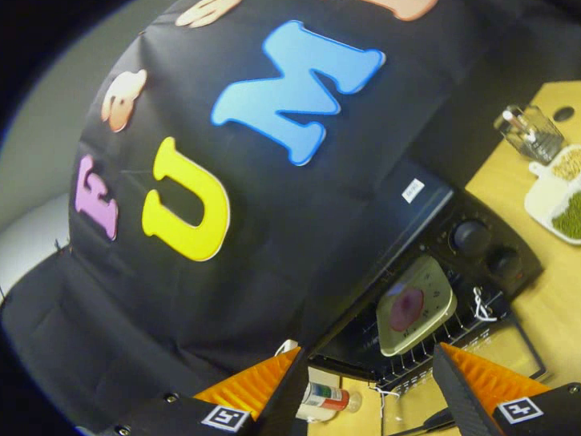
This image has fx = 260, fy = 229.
Operator: How far is the surface at 276,423 from where the picture was taken? Answer in centimetres. Use a full sentence.
Robot: The z-distance from the camera to the surface at 276,423 is 7.2 cm.
Operator: What's nearer the camera in this picture, the surface at 349,156 or the surface at 290,316? Use a full sentence.
Robot: Between the surface at 349,156 and the surface at 290,316, the one closer to the camera is the surface at 349,156.
Operator: Under 30 cm from the camera, the surface at 279,175?
Robot: No.
Operator: What's the depth to the surface at 216,241? Answer in centimetres. Use a full sentence.
Robot: The scene depth at the surface at 216,241 is 63.6 cm.
Operator: Measure how far the surface at 290,316 and the surface at 276,423 are from each other. Answer in centimetres. Use a full sentence.
Robot: The surface at 290,316 and the surface at 276,423 are 69.3 cm apart.
Operator: Estimate how far from the lens the surface at 495,373 is. Answer in centimetres. Use a full sentence.
Robot: In camera coordinates, the surface at 495,373 has a depth of 6.5 cm.
Operator: Tell me the distance from the camera to the surface at 421,104. Answer in centimetres. Use a full sentence.
Robot: The z-distance from the camera to the surface at 421,104 is 40.3 cm.
